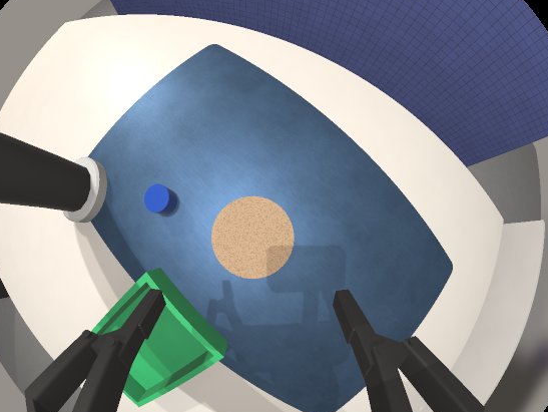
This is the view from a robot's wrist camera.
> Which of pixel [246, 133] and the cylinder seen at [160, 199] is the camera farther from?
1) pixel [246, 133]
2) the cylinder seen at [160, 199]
1
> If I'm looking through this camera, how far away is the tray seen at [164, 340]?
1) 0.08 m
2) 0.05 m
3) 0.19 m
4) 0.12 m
3
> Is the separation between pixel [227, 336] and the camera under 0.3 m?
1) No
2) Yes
2
